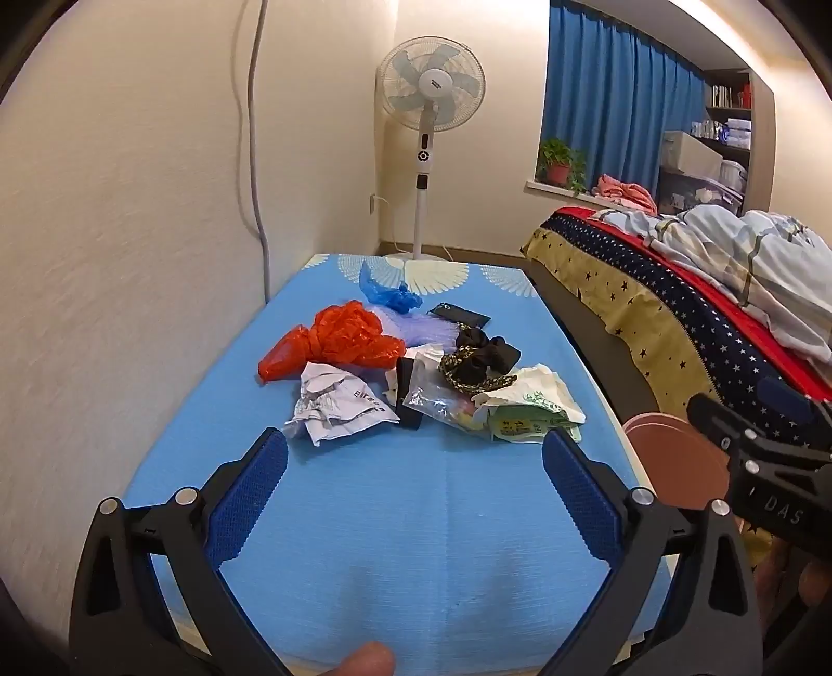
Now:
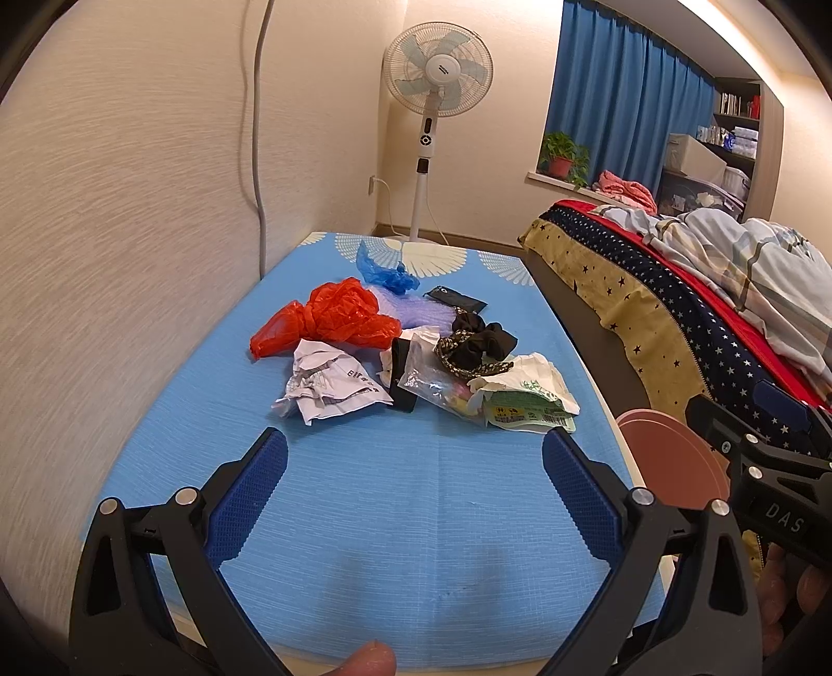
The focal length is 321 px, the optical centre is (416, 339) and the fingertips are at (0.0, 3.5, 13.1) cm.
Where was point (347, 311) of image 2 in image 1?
[351, 334]
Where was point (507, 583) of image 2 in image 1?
[517, 592]
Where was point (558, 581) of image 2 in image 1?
[568, 588]
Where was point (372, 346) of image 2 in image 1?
[377, 366]
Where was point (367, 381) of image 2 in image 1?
[374, 401]
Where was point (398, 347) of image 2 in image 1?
[402, 366]
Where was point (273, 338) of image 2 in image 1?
[280, 361]
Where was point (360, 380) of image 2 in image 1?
[366, 400]
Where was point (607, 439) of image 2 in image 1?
[613, 444]
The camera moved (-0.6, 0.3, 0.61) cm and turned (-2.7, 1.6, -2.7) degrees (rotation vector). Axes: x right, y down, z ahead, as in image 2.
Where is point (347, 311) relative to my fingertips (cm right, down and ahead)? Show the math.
Match in image 1: (351, 334)
Lens distortion: small
With the camera's turn undone = (351, 334) rotated by (2.7, -1.6, 2.7) degrees = (342, 315)
Disparity in x = 342 − 347 = -5 px, too small to triangulate
Depth ≈ 30.3 cm
Right of the camera = (x − centre x) × depth / focal length = (347 − 416) × 30.3 / 321 = -6.5 cm
Down from the camera = (y − centre y) × depth / focal length = (311 − 339) × 30.3 / 321 = -2.6 cm
From the fingertips = (right, down, depth) − fingertips = (-6.5, -2.6, 30.3) − (0.0, 3.5, 13.1) = (-6.5, -6.1, 17.2) cm
Is that point where the fingertips would close? no
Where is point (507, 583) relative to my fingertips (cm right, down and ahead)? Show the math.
Match in image 1: (517, 592)
Lens distortion: noticeable, but triangulation still works here
With the camera's turn undone = (517, 592) rotated by (2.7, -1.6, 2.7) degrees = (493, 571)
Disparity in x = 493 − 507 = -14 px
Pixels from centre = 493 − 416 = 77 px
Depth = (focal length × move right − pixels from centre × move ahead) / disparity = (321 × (-0.6) − 77 × 0.61) / (-14) = (-192.6 − 46.97) / (-14) = -239.57 / (-14) = 17.1 cm
Right of the camera ≈ 6.5 cm
Down from the camera ≈ 17.2 cm
From the fingertips = (right, down, depth) − fingertips = (6.5, 17.2, 17.1) − (0.0, 3.5, 13.1) = (6.5, 13.7, 4.0) cm
Is that point where the fingertips would close? no
